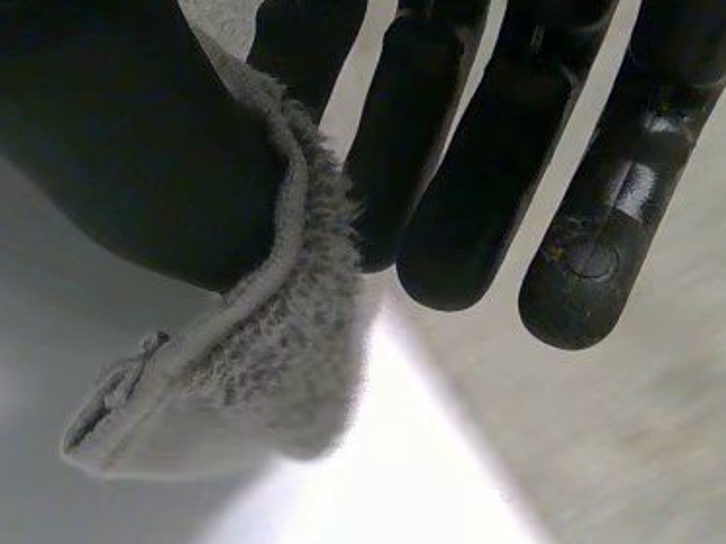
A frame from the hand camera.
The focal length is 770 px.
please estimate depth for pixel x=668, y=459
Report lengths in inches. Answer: Its depth is about 21.8 inches.
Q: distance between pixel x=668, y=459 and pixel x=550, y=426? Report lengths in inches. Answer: Best guess: 3.4 inches.
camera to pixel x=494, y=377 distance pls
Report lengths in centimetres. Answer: Around 59.7 centimetres.
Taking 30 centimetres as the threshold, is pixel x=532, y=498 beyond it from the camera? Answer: yes
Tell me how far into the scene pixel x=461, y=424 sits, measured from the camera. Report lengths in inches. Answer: I'd say 23.8 inches.
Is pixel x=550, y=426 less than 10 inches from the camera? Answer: no
